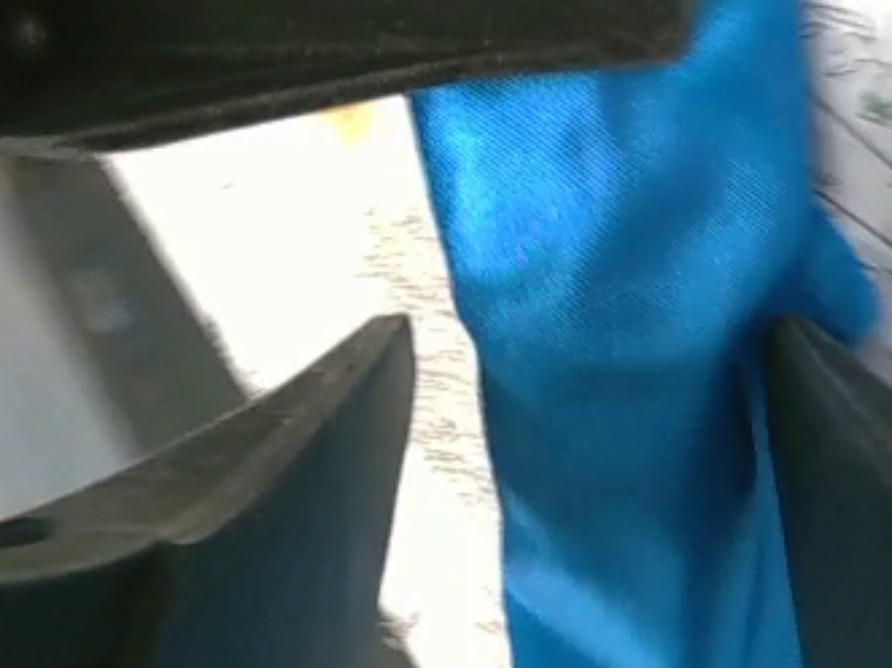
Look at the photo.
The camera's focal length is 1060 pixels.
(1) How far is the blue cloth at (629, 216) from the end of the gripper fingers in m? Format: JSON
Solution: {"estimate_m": 0.024}
